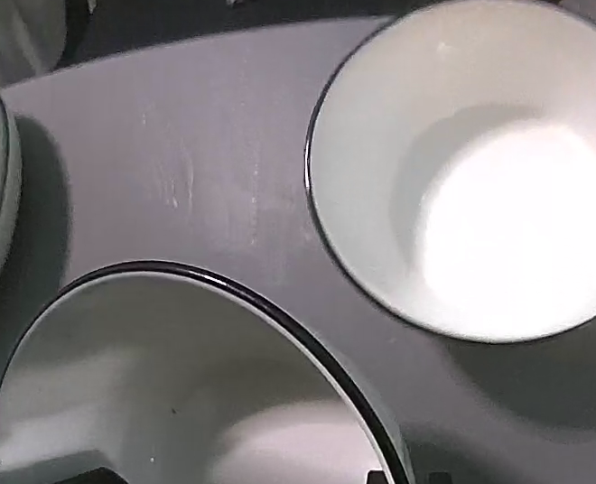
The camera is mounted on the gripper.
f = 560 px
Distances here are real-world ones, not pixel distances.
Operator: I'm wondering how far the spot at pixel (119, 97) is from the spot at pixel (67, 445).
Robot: Just about 20.0 cm.
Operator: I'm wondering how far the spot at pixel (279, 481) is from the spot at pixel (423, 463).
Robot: Just about 6.9 cm.
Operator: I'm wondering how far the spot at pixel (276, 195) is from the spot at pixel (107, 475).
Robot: Just about 13.3 cm.
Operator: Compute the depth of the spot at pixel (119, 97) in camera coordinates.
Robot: About 28.3 cm from the camera.
